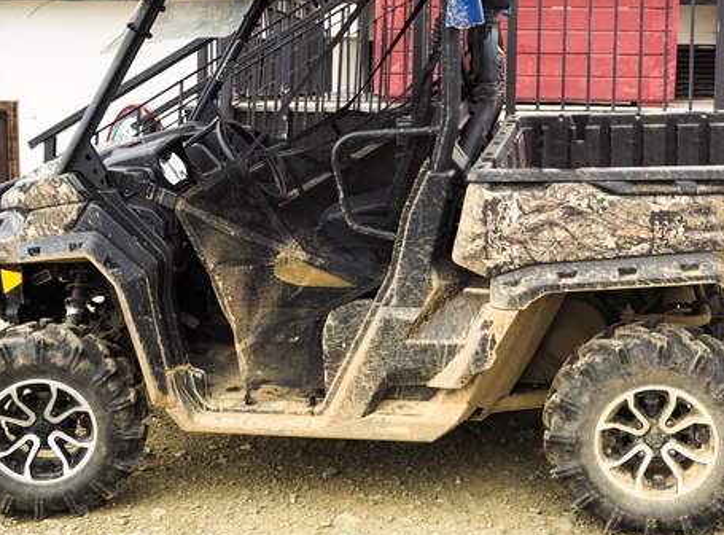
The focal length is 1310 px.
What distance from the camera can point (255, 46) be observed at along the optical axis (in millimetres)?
6083

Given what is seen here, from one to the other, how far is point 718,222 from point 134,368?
235 cm

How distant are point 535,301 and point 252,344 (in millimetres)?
1145

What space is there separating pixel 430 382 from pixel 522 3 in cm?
562

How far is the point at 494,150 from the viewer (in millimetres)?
5131

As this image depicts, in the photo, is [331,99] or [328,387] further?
[331,99]

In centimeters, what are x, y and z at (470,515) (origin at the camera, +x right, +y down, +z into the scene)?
(42, 96, 510)

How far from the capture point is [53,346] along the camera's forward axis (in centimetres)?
503

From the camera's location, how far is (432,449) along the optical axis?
5787 millimetres

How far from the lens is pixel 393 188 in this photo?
201 inches

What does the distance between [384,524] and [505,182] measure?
55.6 inches

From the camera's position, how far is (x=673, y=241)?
458cm

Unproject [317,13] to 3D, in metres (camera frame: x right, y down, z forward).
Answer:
(-0.20, -1.17, 6.02)

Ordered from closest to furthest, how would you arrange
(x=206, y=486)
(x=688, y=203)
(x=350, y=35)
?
(x=688, y=203) < (x=206, y=486) < (x=350, y=35)

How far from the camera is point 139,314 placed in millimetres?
4993

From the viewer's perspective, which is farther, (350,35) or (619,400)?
(350,35)

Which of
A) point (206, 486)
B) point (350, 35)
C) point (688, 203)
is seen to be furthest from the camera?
point (350, 35)

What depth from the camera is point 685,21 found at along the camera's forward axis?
1215cm

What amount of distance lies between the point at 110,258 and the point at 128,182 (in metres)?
0.38

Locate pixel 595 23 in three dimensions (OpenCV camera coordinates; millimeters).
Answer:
(1759, -1837, 9822)

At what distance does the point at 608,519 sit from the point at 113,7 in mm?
8945

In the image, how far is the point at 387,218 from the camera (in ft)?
16.7

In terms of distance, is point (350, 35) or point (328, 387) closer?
point (328, 387)
